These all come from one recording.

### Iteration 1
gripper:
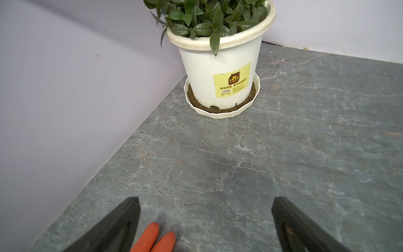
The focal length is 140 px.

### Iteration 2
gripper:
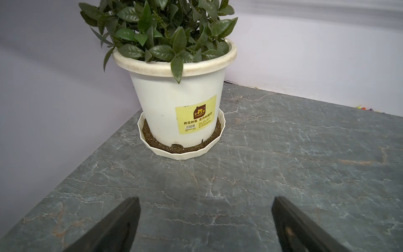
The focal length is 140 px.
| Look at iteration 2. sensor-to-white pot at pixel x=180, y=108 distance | 18 cm |
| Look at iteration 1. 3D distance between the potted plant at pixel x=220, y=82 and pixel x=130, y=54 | 18 cm |
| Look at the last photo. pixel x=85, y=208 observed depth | 19 cm |
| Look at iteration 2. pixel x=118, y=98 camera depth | 29 cm |
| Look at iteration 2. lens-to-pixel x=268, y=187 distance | 21 cm |
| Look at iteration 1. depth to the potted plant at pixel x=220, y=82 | 23 cm |
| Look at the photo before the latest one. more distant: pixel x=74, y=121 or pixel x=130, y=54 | pixel x=130, y=54 |
